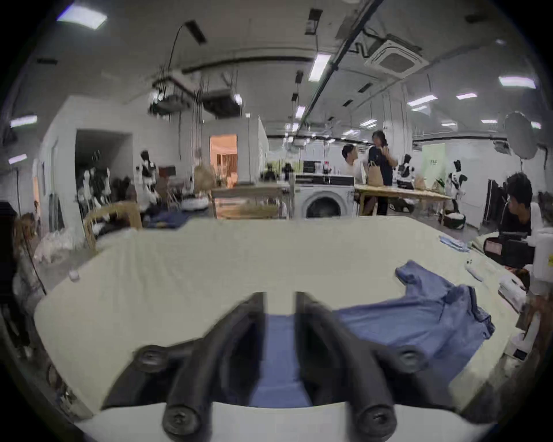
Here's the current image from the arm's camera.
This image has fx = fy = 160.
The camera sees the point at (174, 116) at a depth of 15 feet.
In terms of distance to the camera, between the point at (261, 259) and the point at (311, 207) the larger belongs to the point at (311, 207).
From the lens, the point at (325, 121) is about 24 feet away.
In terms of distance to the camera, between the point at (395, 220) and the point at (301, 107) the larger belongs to the point at (301, 107).
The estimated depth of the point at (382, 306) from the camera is 1 foot.
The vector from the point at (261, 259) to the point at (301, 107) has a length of 23 feet.
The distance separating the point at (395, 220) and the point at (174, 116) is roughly 23 feet.
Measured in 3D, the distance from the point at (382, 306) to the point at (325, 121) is 30 feet.
